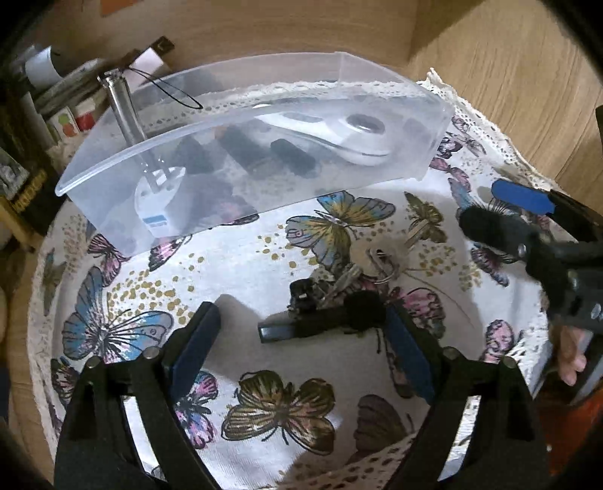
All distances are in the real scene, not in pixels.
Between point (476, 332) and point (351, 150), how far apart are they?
0.142 m

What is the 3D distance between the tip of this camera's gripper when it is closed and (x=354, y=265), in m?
0.038

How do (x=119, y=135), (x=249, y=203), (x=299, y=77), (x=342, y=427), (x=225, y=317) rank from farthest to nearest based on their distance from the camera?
(x=299, y=77) > (x=119, y=135) > (x=249, y=203) > (x=225, y=317) > (x=342, y=427)

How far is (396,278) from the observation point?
0.423 ft

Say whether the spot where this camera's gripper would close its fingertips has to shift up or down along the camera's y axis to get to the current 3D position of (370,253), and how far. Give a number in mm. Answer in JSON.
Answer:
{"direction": "up", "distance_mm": 29}

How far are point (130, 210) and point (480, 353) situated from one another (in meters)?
0.223

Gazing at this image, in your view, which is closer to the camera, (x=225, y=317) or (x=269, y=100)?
(x=225, y=317)

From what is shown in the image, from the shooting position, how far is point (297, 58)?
0.195 m

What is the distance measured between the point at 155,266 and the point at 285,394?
0.352ft

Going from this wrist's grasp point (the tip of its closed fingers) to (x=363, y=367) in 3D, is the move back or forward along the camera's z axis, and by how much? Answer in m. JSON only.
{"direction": "back", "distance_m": 0.029}

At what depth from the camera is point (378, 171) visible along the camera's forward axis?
162mm

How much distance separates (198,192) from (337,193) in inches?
3.84

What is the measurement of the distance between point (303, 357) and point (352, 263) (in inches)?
2.38

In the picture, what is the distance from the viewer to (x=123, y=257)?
0.418 ft

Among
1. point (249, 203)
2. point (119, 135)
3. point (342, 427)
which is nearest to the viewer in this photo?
point (342, 427)

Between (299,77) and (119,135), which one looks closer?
(119,135)

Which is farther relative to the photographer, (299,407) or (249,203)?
(249,203)

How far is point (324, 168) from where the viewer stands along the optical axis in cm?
14.0

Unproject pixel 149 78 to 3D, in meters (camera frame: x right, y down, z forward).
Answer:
(-0.180, -0.196, 0.176)

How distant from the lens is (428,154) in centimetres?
16.2

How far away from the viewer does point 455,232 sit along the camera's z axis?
152mm

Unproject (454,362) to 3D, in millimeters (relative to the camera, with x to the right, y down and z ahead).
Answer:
(54, 41, 60)

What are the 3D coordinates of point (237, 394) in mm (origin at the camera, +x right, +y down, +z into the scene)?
(-31, 73, 92)

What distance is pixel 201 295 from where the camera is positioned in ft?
0.390

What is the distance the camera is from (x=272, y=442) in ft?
0.257

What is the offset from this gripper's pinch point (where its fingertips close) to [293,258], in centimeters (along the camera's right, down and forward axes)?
(-0.5, -2.6, 0.3)

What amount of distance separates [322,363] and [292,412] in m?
0.029
